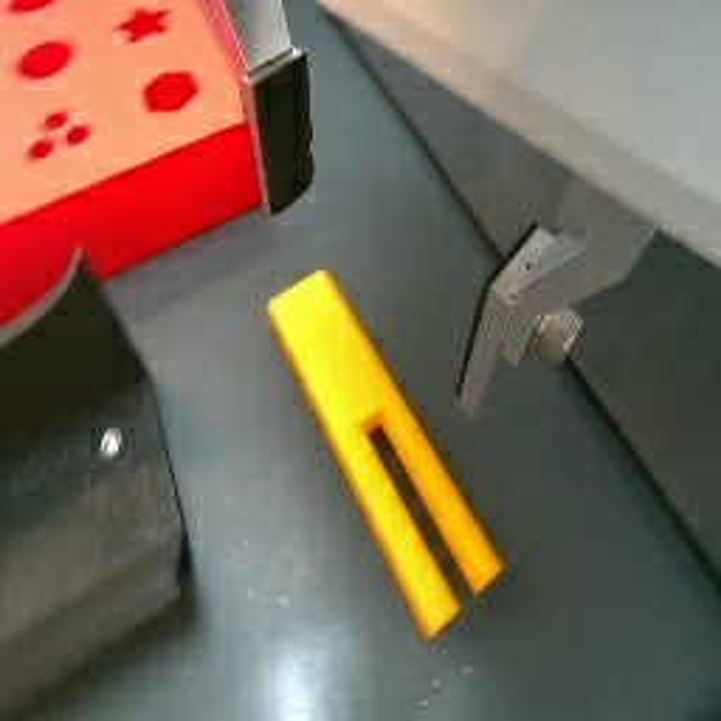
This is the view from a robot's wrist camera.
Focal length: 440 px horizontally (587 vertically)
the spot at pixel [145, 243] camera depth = 0.270 metres
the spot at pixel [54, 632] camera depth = 0.168 metres
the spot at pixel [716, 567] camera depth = 0.188 metres
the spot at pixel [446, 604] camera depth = 0.177 metres
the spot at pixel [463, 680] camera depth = 0.179 metres
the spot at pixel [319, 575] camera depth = 0.197 metres
